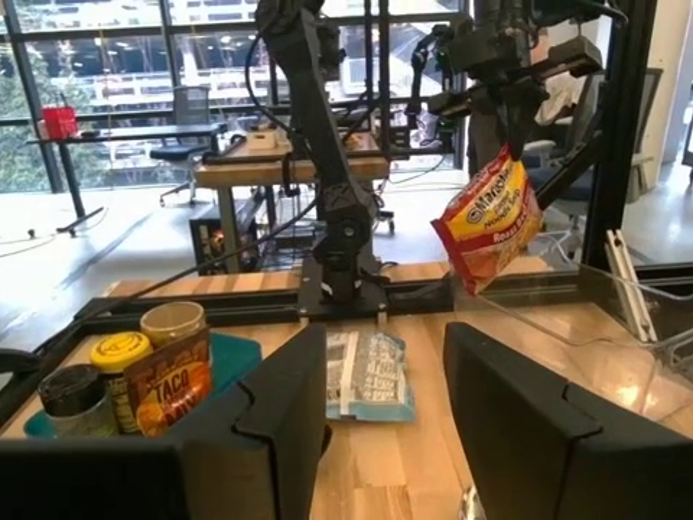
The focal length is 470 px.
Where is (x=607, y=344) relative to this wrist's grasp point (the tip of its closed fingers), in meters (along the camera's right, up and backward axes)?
(0.222, -0.055, -0.304)

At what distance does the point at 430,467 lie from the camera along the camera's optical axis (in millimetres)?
402

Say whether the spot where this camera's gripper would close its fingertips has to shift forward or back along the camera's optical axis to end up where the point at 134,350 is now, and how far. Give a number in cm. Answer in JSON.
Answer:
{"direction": "forward", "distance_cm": 28.9}

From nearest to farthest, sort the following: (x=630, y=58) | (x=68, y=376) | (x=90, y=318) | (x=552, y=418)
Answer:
1. (x=552, y=418)
2. (x=68, y=376)
3. (x=630, y=58)
4. (x=90, y=318)

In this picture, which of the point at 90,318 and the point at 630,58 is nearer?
the point at 630,58

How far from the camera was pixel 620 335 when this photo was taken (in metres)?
0.585

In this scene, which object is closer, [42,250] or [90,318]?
[90,318]

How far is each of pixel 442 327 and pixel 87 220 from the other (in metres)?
4.360

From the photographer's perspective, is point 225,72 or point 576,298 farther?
point 225,72

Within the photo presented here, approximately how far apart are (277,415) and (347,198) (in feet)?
1.794

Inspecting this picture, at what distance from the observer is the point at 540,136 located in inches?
128.14

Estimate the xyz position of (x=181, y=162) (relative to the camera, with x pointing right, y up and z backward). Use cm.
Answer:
(-146.7, 86.4, -415.8)

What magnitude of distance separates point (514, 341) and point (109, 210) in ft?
15.440

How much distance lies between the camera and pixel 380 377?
18.35 inches

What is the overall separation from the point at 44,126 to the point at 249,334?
13.237ft

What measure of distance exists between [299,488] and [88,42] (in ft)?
16.222

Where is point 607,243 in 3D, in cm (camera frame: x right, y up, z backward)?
(35.4, 2.3, -62.9)

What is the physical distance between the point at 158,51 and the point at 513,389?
4.721 meters

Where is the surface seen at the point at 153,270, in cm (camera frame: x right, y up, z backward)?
(-125.8, -7.1, -305.3)

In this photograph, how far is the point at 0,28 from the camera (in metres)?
4.027

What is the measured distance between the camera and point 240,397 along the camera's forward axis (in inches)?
2.68

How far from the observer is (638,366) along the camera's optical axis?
1.332 feet

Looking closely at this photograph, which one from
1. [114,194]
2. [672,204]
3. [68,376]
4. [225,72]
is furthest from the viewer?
[114,194]

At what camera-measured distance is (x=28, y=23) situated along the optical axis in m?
3.995

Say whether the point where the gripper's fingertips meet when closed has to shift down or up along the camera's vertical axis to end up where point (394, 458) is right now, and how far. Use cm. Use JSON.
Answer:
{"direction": "down", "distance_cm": 15.7}

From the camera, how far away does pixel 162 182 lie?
14.855 ft

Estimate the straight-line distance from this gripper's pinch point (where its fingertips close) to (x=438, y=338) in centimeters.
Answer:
50.8
